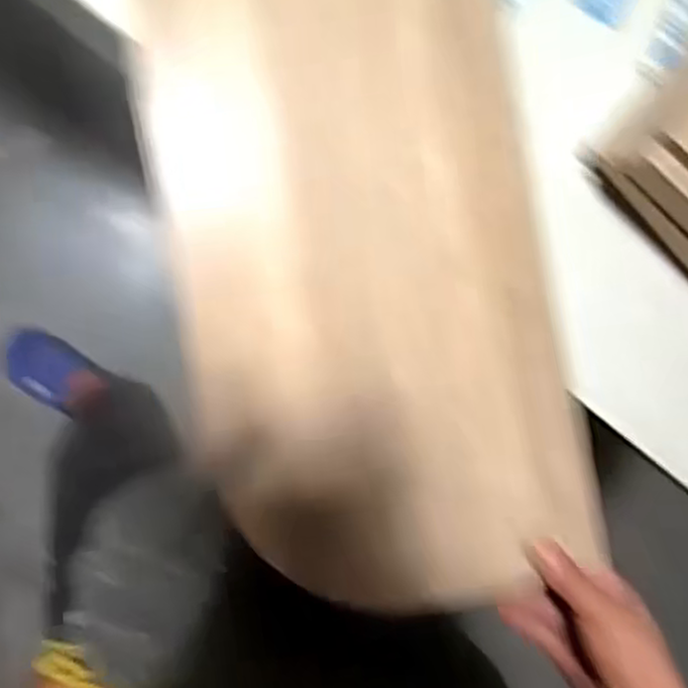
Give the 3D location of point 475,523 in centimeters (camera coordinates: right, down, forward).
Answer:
(7.9, 11.0, 47.0)

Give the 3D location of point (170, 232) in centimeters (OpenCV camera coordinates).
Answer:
(-10.8, -7.0, 41.4)

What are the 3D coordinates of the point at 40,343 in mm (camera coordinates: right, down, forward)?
(-511, -4, 1127)

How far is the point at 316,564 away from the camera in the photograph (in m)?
0.444

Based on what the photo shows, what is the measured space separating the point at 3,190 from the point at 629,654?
1.116m

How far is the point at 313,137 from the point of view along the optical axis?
0.430 metres

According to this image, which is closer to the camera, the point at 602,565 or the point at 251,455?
the point at 251,455

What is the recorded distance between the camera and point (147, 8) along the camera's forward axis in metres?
0.393

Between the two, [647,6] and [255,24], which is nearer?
[255,24]

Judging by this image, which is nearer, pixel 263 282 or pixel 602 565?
pixel 263 282

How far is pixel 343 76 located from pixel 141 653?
13.72 inches

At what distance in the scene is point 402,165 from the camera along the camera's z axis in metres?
0.436

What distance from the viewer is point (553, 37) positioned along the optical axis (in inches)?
17.82

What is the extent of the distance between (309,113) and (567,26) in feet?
0.593

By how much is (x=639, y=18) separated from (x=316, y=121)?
0.226 m

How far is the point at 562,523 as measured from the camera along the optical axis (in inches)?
19.05

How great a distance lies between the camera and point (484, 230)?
449mm

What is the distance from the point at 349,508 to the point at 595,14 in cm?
35.7

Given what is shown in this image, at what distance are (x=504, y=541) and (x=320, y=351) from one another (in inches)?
6.67

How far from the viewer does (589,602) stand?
469 millimetres

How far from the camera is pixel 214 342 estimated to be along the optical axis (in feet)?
1.410
